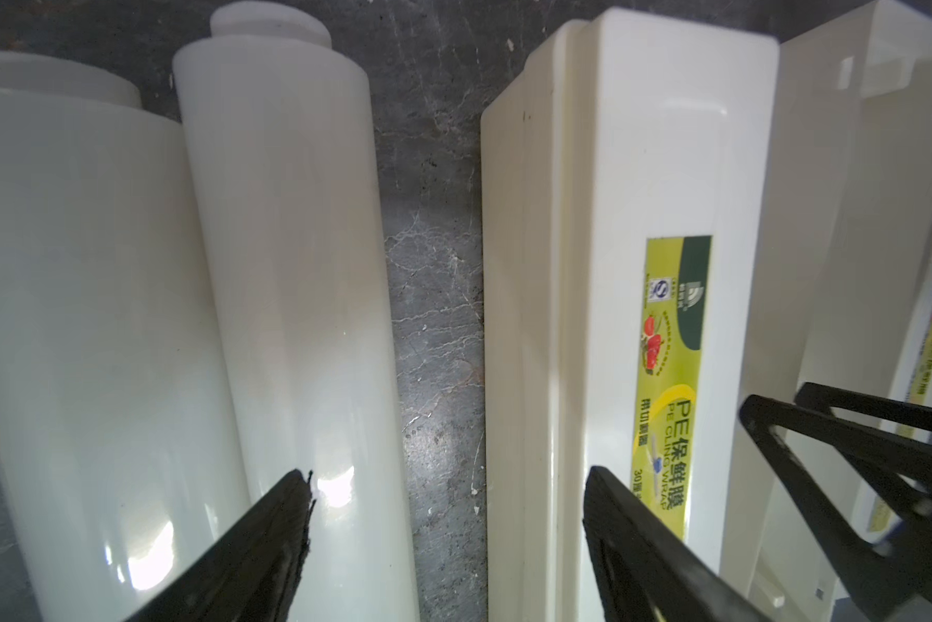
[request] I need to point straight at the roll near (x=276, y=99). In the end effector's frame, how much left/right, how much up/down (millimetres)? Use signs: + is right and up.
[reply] [-53, 90]
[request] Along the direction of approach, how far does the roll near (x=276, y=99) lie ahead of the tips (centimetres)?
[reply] 6.0
